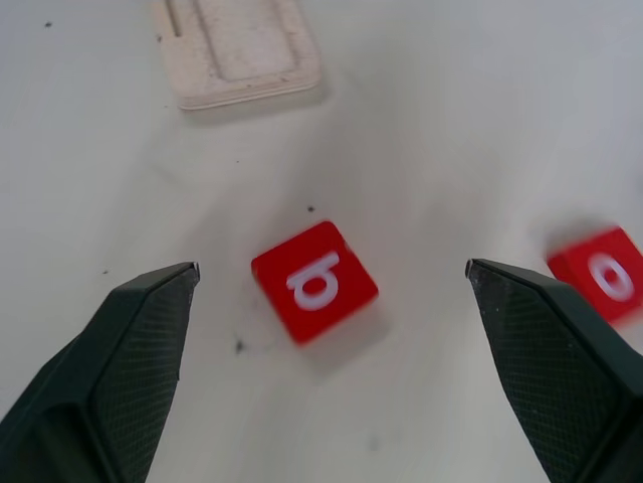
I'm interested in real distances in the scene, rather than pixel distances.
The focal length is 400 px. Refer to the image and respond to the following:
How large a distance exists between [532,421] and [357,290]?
7.0 centimetres

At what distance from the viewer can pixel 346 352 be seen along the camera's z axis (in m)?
0.135

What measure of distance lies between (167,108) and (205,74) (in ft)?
0.073

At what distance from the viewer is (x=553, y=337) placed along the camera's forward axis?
7.0cm

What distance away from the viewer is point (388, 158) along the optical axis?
16.6 cm

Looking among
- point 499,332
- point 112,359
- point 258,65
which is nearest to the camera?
point 112,359

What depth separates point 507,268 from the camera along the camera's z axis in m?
0.089

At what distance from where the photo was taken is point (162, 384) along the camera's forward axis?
0.258 feet

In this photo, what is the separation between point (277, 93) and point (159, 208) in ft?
0.231

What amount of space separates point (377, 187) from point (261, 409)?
9.3 cm

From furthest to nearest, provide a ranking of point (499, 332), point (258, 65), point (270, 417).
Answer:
point (258, 65) > point (270, 417) > point (499, 332)

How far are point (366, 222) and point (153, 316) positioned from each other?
96 mm

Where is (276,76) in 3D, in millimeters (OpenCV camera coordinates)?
(-17, -72, 173)

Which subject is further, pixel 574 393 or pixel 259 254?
pixel 259 254

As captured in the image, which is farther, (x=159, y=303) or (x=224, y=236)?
(x=224, y=236)

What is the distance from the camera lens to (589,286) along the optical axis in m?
0.144

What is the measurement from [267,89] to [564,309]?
14.4 cm

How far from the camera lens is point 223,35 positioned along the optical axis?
176 mm

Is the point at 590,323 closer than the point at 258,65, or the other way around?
the point at 590,323

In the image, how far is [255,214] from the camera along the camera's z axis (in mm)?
152

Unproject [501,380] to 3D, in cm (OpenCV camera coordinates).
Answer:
(4.2, 3.1, 8.8)

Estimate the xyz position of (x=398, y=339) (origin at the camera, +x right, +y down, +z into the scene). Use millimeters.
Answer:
(28, 34, 137)

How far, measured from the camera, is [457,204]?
0.525 ft
